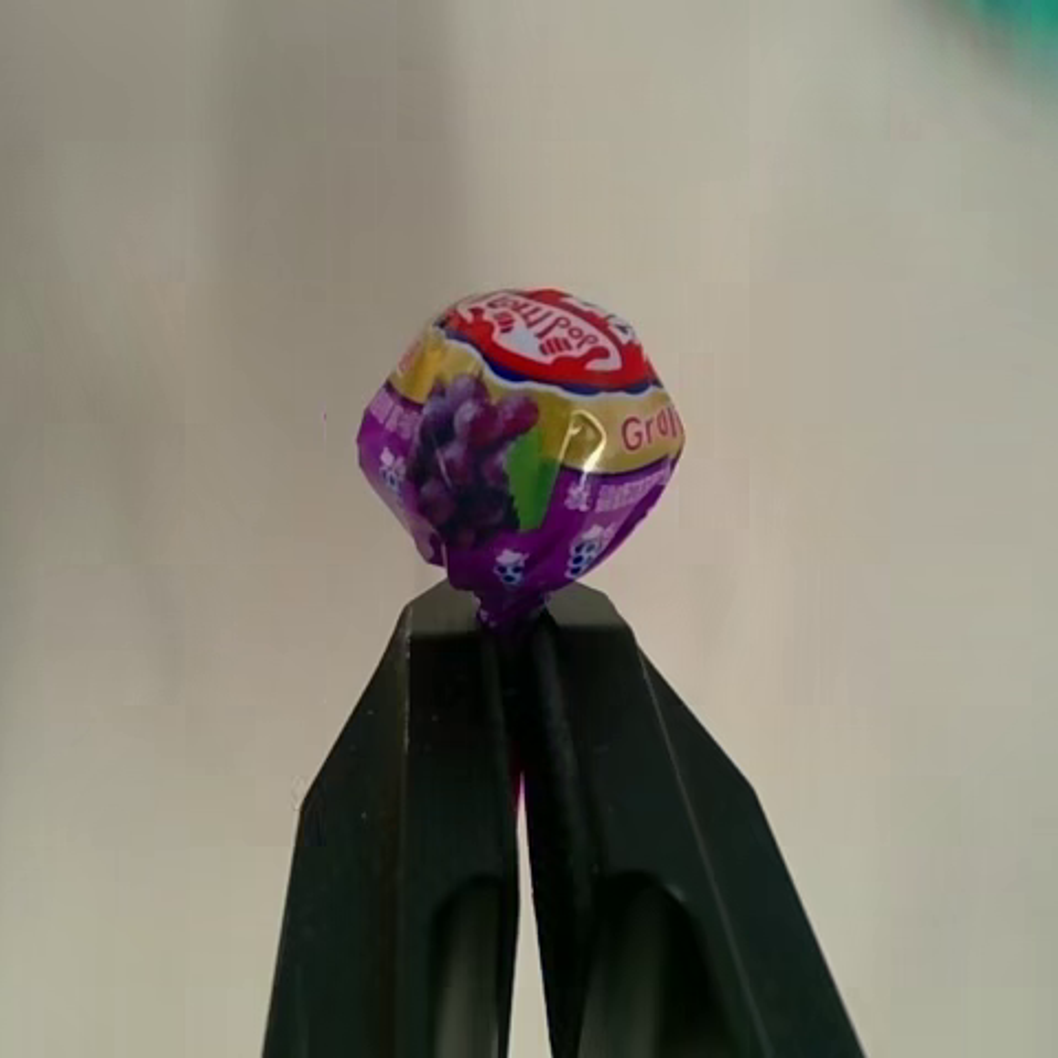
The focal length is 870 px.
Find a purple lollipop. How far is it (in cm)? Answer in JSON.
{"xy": [519, 455], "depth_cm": 7.3}
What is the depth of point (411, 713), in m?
0.069
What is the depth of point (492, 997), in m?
0.061
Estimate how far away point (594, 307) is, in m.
0.083
